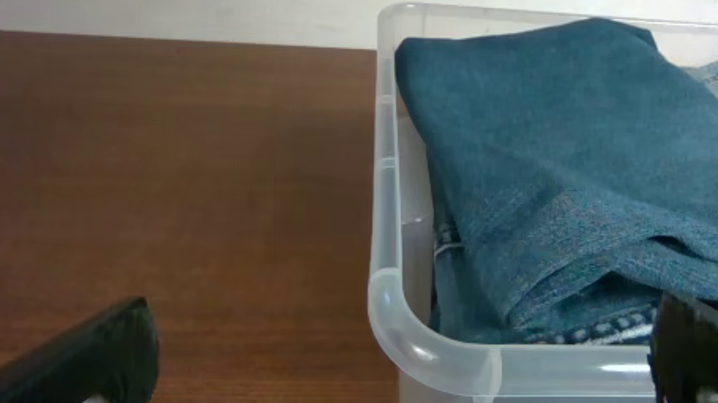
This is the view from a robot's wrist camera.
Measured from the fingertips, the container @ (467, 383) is 4.6 centimetres away.
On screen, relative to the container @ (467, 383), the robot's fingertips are higher.
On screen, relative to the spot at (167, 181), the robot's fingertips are lower.
